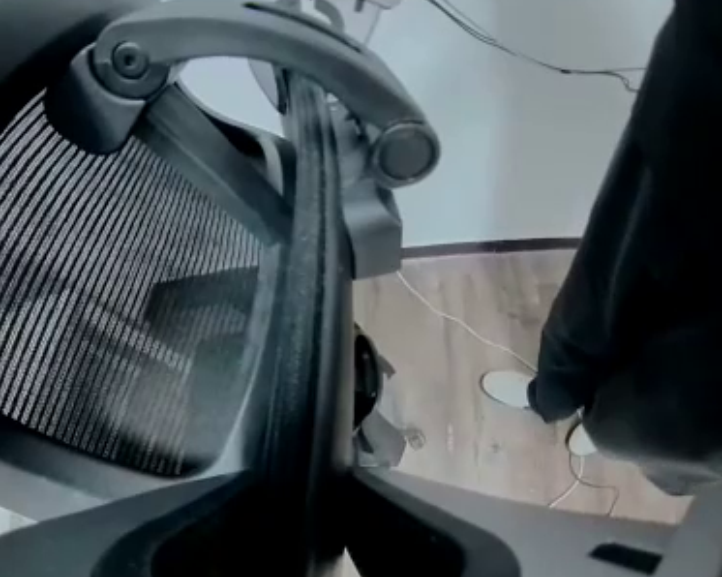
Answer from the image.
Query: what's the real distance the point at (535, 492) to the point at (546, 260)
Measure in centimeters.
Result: About 89.5 centimeters, straight-line.
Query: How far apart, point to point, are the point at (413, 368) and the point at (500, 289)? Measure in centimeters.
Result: They're about 47.9 centimeters apart.
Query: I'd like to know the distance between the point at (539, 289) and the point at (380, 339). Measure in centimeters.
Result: roughly 67.0 centimeters
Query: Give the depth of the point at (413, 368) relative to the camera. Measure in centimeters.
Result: Maybe 103.0 centimeters.
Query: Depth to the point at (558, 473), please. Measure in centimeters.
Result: Depth: 78.0 centimeters.
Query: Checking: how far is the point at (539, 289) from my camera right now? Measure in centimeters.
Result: Estimated at 112.8 centimeters.
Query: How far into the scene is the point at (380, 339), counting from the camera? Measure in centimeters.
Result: Looks like 110.8 centimeters.
